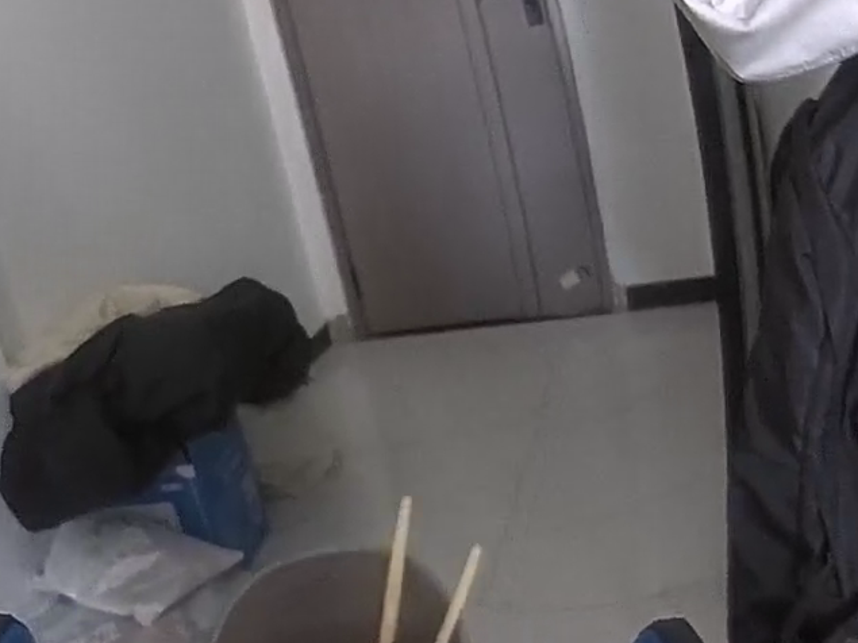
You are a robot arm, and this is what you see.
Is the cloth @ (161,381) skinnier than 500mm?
Yes.
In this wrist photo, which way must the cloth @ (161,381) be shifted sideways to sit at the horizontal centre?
Right.
